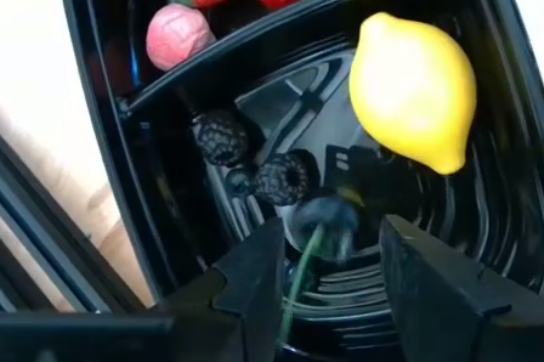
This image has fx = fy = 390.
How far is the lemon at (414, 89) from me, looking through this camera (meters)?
0.137
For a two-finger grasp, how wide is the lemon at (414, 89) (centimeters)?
4.6
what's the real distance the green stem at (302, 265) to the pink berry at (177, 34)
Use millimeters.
118
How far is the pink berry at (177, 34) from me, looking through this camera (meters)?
0.174
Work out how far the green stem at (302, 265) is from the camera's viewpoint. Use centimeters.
18.1
